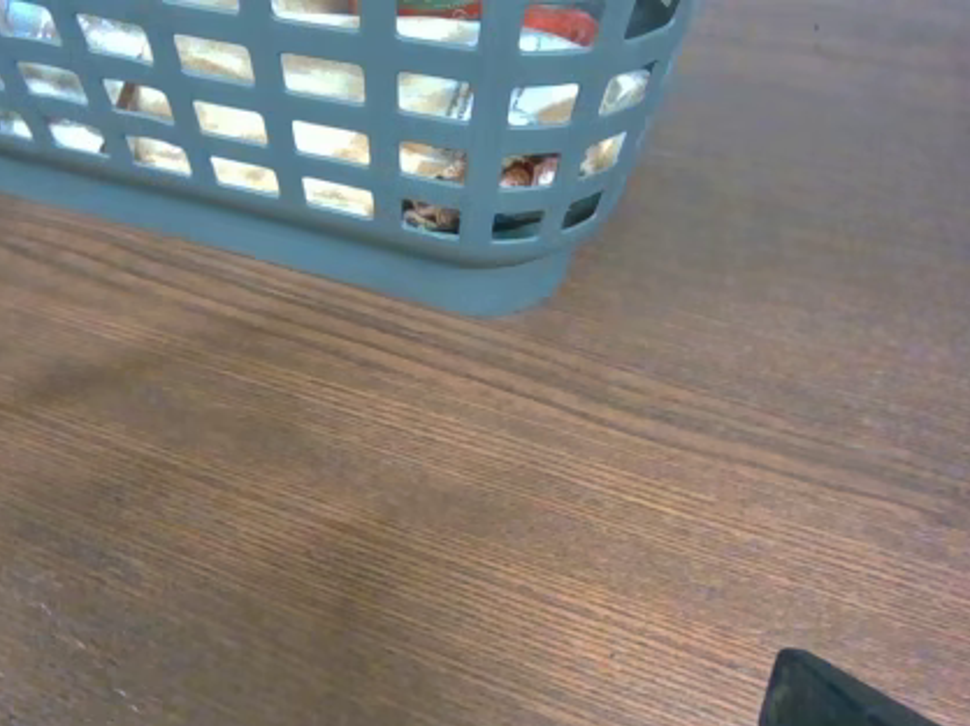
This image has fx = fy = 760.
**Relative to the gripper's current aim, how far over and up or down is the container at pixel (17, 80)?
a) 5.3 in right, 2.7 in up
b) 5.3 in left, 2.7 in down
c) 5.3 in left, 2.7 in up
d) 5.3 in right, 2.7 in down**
c)

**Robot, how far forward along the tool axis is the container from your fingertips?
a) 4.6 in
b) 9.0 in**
b)

